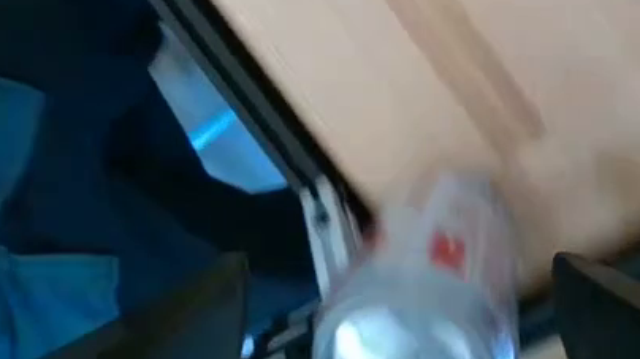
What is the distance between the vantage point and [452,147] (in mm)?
253

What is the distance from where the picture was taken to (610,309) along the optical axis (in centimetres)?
8.1

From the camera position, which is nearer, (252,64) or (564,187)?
(564,187)

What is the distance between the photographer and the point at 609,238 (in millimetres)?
234

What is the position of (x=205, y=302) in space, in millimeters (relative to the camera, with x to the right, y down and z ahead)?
(-18, 19, 82)

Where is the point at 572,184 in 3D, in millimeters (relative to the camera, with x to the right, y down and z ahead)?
(119, 2, 235)

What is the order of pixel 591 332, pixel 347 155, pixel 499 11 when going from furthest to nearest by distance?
pixel 347 155 → pixel 499 11 → pixel 591 332

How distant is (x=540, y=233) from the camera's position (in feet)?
0.811

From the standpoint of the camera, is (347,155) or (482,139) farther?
(347,155)

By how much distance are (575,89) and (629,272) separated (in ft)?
0.292

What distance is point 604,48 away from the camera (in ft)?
0.706

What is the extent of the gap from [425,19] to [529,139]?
0.075m

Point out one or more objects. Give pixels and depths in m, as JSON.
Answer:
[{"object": "black frame rail", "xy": [197, 30], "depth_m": 0.289}]

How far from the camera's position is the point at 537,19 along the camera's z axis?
0.223 metres

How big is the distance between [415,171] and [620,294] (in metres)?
0.185

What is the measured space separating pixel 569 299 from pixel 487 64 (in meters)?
0.163

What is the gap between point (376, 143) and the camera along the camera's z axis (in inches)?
10.56

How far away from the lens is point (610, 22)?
21.2 cm
